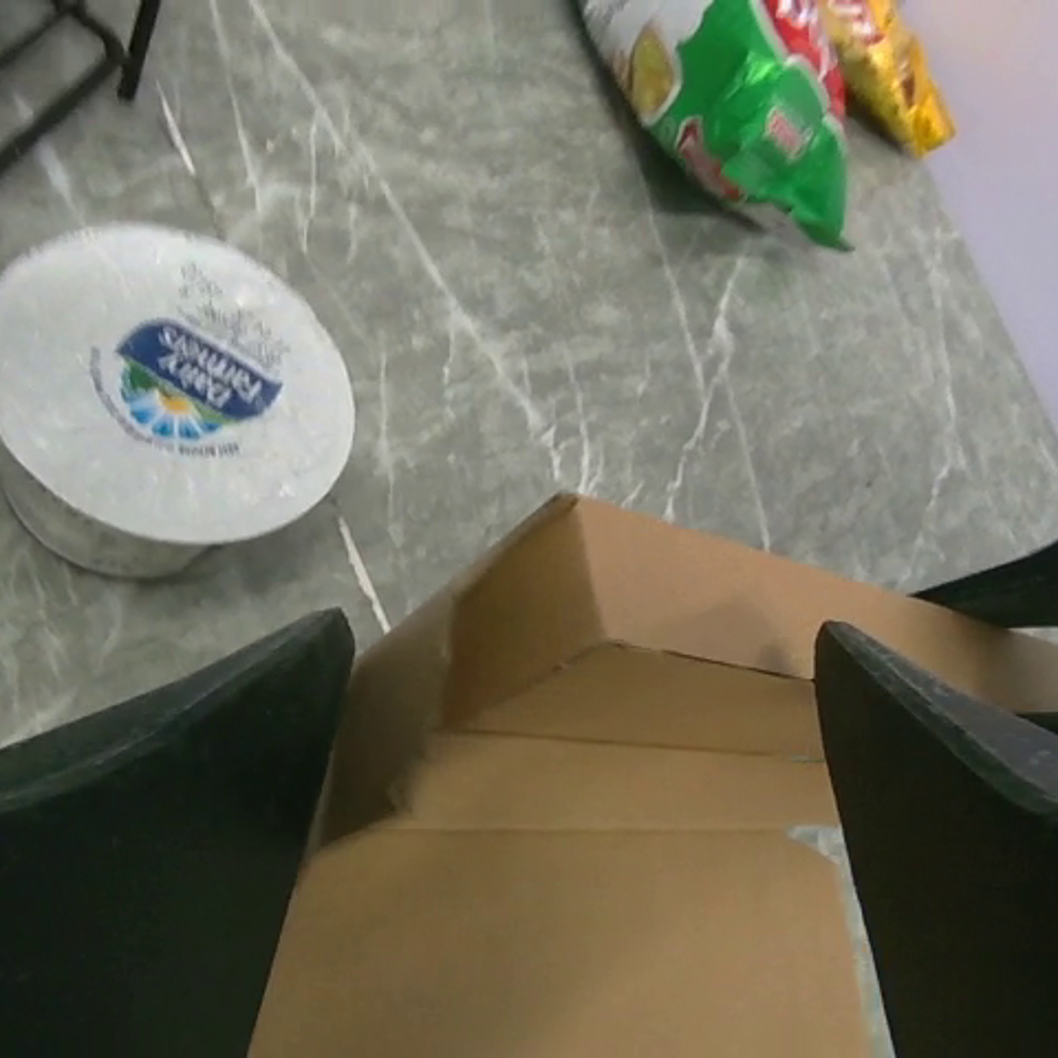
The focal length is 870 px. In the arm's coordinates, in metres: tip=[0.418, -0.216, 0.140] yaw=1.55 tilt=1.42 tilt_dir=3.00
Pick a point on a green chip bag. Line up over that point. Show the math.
Green chip bag: at (735, 87)
Where the gripper would land: (577, 637)
Offset right in the picture ≈ 0.090 m
Offset up in the picture ≈ 0.272 m
Picture right, in the arm's axes = (cos(yaw), sin(yaw)) = (cos(1.55), sin(1.55)) = (0.021, 1.000)
Picture up, in the arm's axes = (-sin(yaw), cos(yaw)) = (-1.000, 0.021)
Move = offset right × picture right + offset up × picture up = 0.090 × (0.021, 1.000) + 0.272 × (-1.000, 0.021) = (-0.270, 0.096) m
Target = tip + move = (0.418, -0.216) + (-0.270, 0.096) = (0.148, -0.120) m
Distance to move = √((-0.270)² + 0.096²) = 0.287 m
Lined up to begin with (within 0.02 m)? 0.287 ≥ 0.02, so no
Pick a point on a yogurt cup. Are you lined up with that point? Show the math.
Yogurt cup: at (166, 386)
Where the gripper would land: (577, 637)
Offset right in the picture ≈ -0.067 m
Offset up in the picture ≈ 0.058 m
Picture right, in the arm's axes = (cos(yaw), sin(yaw)) = (cos(1.55), sin(1.55)) = (0.021, 1.000)
Picture up, in the arm's axes = (-sin(yaw), cos(yaw)) = (-1.000, 0.021)
Move = offset right × picture right + offset up × picture up = -0.067 × (0.021, 1.000) + 0.058 × (-1.000, 0.021) = (-0.059, -0.066) m
Target = tip + move = (0.418, -0.216) + (-0.059, -0.066) = (0.359, -0.282) m
Distance to move = √((-0.059)² + (-0.066)²) = 0.089 m
Lined up (within 0.02 m)? 0.089 ≥ 0.02, so no
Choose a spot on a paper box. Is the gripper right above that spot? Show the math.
Paper box: at (587, 887)
Where the gripper would land: (577, 637)
Offset right in the picture ≈ 0.095 m
Offset up in the picture ≈ -0.023 m
Picture right, in the arm's axes = (cos(yaw), sin(yaw)) = (cos(1.55), sin(1.55)) = (0.021, 1.000)
Picture up, in the arm's axes = (-sin(yaw), cos(yaw)) = (-1.000, 0.021)
Move = offset right × picture right + offset up × picture up = 0.095 × (0.021, 1.000) + (-0.023) × (-1.000, 0.021) = (0.025, 0.095) m
Target = tip + move = (0.418, -0.216) + (0.025, 0.095) = (0.443, -0.121) m
Distance to move = √(0.025² + 0.095²) = 0.098 m
Lined up (within 0.02 m)? 0.098 ≥ 0.02, so no
